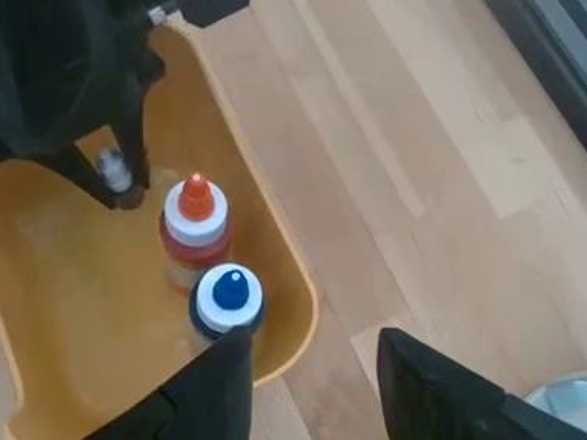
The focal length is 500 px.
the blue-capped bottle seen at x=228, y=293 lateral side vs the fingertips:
left
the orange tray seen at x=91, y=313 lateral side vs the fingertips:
left
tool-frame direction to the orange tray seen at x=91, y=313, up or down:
down
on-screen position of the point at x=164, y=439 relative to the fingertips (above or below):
below
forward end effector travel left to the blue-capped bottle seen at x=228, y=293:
9.5 cm
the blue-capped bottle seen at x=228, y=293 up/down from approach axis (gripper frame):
down 2.3 cm
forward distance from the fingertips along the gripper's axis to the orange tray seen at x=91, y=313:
16.9 cm
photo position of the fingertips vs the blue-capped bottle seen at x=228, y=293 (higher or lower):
lower
